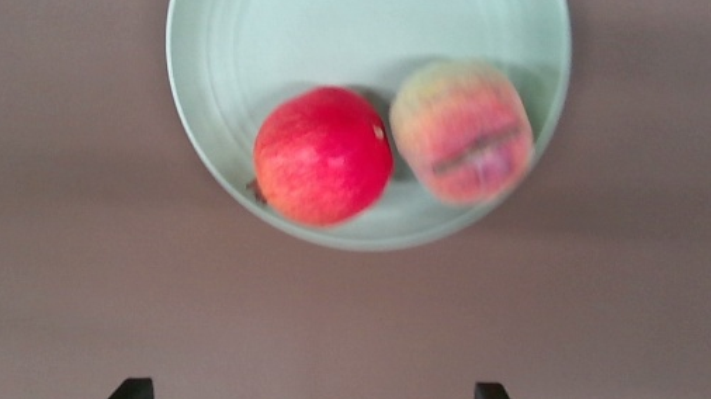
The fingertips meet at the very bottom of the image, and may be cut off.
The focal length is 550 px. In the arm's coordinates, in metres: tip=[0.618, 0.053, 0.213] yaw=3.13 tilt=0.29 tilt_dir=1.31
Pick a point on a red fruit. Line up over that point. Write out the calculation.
Red fruit: at (321, 145)
Where the gripper would land: (351, 202)
Gap right in the image: about -0.015 m
Gap up in the image: about 0.033 m
Image right, in the arm's axes = (cos(yaw), sin(yaw)) = (cos(3.13), sin(3.13)) = (-1.000, 0.012)
Image up, in the arm's axes = (-sin(yaw), cos(yaw)) = (-0.012, -1.000)
Move = gap right * image right + gap up * image up = -0.015 * (-1.000, 0.012) + 0.033 * (-0.012, -1.000) = (0.015, -0.033) m
Goal = tip + move = (0.618, 0.053) + (0.015, -0.033) = (0.633, 0.020) m
Length of the move = sqrt(0.015^2 + (-0.033)^2) = 0.036 m
Already lined up (within 0.02 m)? 0.036 >= 0.02, so no
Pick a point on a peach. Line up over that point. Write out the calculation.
Peach: at (461, 131)
Where the gripper would land: (351, 202)
Gap right in the image: about 0.057 m
Gap up in the image: about 0.041 m
Image right, in the arm's axes = (cos(yaw), sin(yaw)) = (cos(3.13), sin(3.13)) = (-1.000, 0.012)
Image up, in the arm's axes = (-sin(yaw), cos(yaw)) = (-0.012, -1.000)
Move = gap right * image right + gap up * image up = 0.057 * (-1.000, 0.012) + 0.041 * (-0.012, -1.000) = (-0.057, -0.040) m
Goal = tip + move = (0.618, 0.053) + (-0.057, -0.040) = (0.561, 0.013) m
Length of the move = sqrt((-0.057)^2 + (-0.040)^2) = 0.070 m
Already lined up (within 0.02 m)? 0.070 >= 0.02, so no
